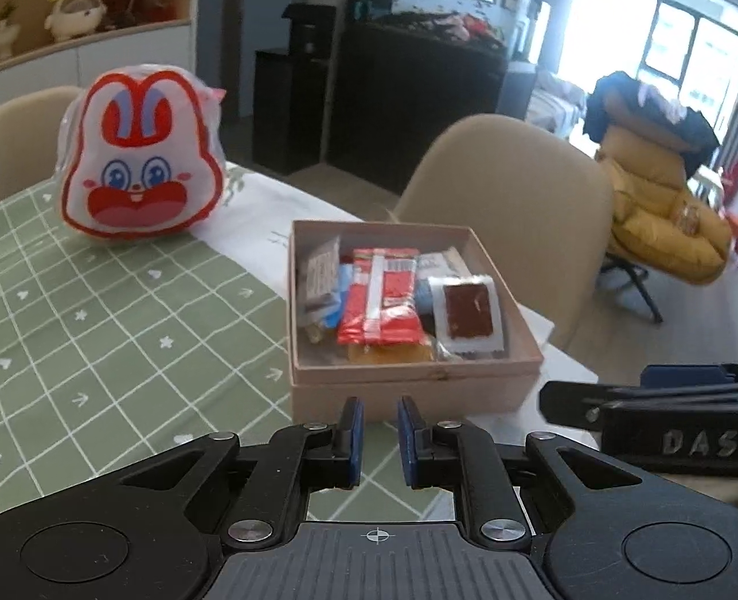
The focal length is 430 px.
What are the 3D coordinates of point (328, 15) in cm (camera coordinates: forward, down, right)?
(196.8, -155.4, -22.8)

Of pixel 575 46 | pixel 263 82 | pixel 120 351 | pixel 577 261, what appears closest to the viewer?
pixel 120 351

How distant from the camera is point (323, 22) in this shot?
6.561ft

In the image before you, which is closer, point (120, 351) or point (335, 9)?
point (120, 351)

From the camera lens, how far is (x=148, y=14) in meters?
1.129

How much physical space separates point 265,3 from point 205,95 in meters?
2.721

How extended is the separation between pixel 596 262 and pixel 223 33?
3135mm

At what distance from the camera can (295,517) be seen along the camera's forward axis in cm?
6.8

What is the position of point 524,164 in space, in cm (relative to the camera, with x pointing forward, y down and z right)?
(71.0, -24.4, 27.8)

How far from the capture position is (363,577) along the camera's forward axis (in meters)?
0.051

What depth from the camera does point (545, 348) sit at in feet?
1.429

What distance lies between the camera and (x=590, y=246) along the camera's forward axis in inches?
25.74

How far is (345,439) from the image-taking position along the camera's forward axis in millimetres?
101

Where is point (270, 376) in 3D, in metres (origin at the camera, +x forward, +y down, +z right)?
(0.357, 0.065, -0.084)

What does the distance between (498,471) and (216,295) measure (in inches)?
15.47

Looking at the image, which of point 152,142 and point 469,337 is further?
point 152,142

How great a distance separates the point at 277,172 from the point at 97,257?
2121 mm

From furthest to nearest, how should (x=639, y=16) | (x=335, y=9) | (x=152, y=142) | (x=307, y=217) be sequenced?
(x=639, y=16)
(x=335, y=9)
(x=307, y=217)
(x=152, y=142)

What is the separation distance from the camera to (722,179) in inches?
114.25

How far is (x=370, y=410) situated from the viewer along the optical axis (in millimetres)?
322

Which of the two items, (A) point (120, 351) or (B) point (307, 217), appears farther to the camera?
(B) point (307, 217)

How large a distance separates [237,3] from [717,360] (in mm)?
3800

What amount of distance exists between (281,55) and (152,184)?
1997mm
